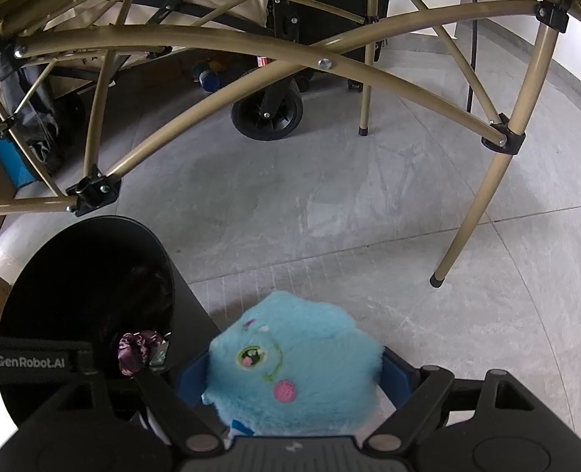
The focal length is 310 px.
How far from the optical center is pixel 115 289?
0.339 m

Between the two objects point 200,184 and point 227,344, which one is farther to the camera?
point 200,184

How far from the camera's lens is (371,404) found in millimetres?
105

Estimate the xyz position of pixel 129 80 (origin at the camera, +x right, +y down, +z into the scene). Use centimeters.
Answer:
(-65.9, -66.6, 104.9)

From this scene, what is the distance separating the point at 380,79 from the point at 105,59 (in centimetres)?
31.1

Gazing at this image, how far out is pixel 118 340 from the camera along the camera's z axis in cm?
38.6

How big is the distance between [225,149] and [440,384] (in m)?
0.742

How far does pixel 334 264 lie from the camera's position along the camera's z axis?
0.533 metres

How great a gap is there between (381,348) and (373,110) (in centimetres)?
82.7

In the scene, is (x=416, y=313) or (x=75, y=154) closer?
(x=416, y=313)

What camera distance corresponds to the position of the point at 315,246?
1.829ft

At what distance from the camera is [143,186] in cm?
69.6

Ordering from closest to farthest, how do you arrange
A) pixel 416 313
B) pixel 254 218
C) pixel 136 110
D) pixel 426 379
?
pixel 426 379
pixel 416 313
pixel 254 218
pixel 136 110

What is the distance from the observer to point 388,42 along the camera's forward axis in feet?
3.732

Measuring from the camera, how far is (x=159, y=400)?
0.223ft

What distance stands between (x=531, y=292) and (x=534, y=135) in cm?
66.8

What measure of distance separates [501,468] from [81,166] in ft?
3.476

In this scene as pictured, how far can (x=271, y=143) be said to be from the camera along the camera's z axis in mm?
740

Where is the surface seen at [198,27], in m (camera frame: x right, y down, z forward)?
(-0.053, -0.124, 0.146)

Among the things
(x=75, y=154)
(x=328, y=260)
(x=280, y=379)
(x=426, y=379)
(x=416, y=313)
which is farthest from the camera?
(x=75, y=154)

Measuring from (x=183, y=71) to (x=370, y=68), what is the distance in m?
1.131

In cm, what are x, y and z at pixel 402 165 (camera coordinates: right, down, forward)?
(25.5, -16.7, 67.2)

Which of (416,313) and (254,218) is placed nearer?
(416,313)
